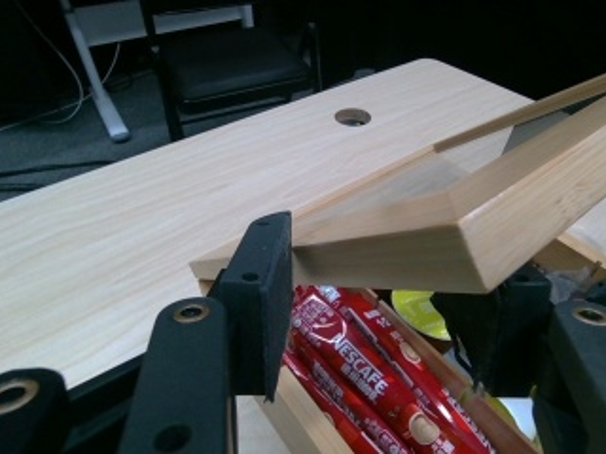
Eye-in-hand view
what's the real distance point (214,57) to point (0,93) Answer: roughly 88.7cm
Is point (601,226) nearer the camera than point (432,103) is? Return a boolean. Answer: true
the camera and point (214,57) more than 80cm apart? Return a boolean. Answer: true
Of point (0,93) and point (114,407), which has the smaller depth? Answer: point (114,407)
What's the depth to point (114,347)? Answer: roughly 31.4cm
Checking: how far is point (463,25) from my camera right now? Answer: roughly 119.8cm
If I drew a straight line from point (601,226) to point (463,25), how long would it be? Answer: roughly 102.8cm
